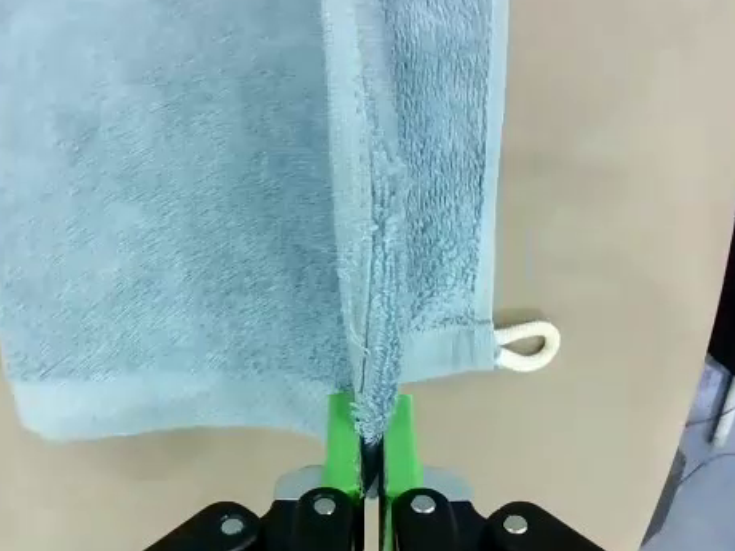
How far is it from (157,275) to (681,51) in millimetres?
215

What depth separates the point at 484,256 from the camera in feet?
0.67

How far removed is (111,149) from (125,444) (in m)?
0.11

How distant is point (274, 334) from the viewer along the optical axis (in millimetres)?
178

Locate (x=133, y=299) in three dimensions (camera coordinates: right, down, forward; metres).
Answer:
(-0.075, 0.007, 0.175)

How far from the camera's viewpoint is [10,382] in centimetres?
17.8

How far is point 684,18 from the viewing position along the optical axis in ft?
0.64

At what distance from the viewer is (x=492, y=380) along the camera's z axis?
0.739 ft

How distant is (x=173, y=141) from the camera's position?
0.551ft

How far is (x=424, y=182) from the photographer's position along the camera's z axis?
0.19 metres

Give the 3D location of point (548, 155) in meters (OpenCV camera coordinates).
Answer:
(0.065, -0.043, 0.200)

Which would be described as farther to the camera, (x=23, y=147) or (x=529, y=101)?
(x=529, y=101)

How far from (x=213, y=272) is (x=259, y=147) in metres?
0.04

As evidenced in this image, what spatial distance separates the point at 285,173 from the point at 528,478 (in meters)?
0.17

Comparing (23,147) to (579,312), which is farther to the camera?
(579,312)

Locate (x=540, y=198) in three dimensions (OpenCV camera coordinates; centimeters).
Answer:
(6.3, -2.8, 20.5)

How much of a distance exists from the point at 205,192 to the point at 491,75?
10.1 cm

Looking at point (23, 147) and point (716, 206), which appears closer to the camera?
point (23, 147)

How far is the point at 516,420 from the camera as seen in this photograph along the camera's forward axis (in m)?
0.23

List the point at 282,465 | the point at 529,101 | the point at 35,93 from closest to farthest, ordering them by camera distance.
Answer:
the point at 35,93 → the point at 529,101 → the point at 282,465

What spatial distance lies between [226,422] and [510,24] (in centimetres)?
16.6

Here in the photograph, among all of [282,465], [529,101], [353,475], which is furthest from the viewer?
[282,465]

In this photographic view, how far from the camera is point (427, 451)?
0.23m
